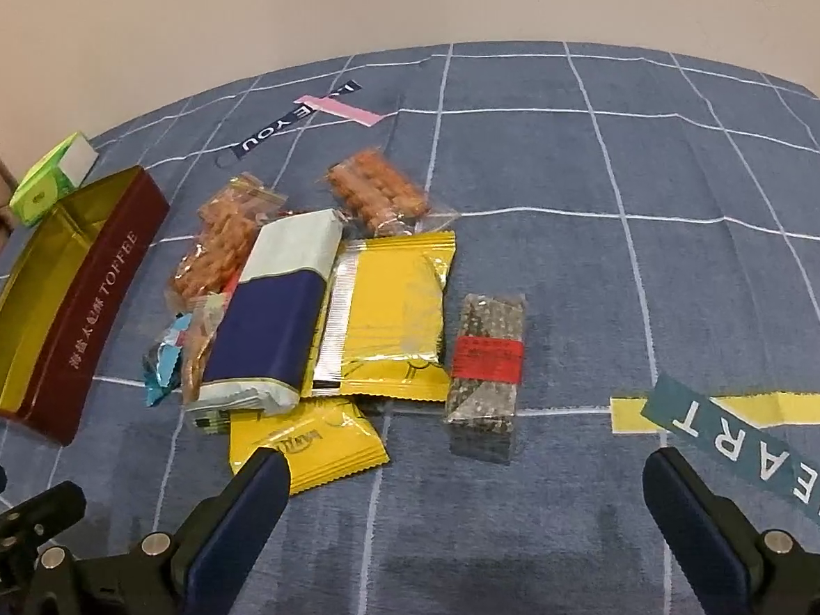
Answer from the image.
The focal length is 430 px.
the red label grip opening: 1.7 centimeters.
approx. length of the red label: 2.7 centimeters.
